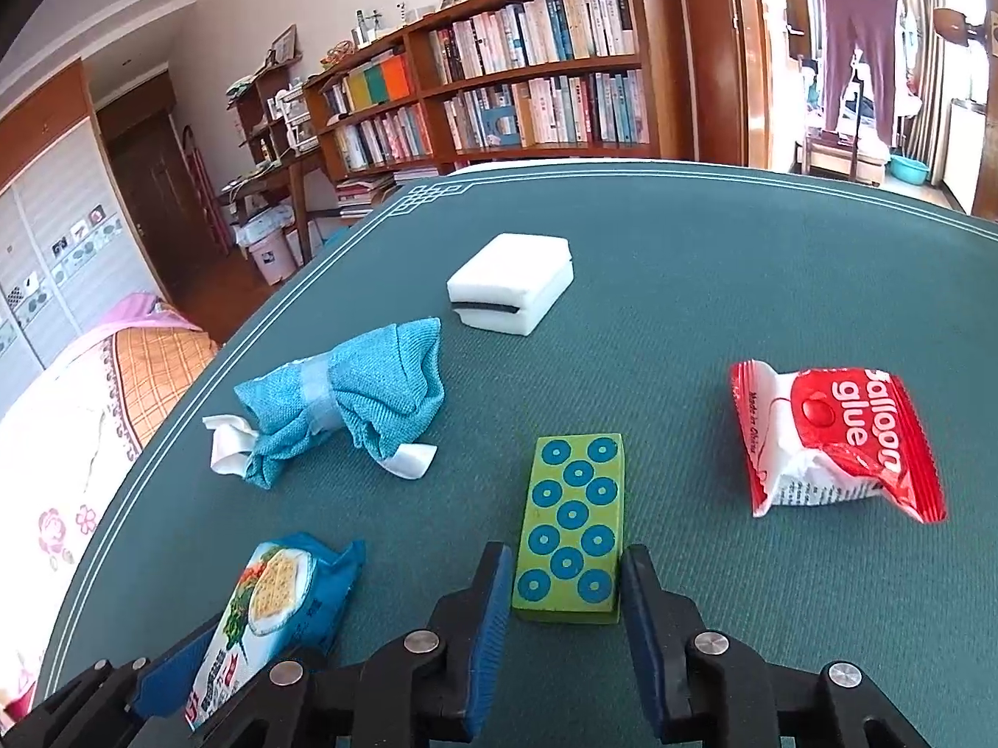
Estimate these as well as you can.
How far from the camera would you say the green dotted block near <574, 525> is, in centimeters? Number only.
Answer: 13.0
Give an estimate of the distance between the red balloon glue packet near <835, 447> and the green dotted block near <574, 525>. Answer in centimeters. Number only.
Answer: 8.1
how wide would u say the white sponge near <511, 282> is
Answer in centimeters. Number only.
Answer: 6.6
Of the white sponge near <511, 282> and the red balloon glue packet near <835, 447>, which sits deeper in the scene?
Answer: white sponge
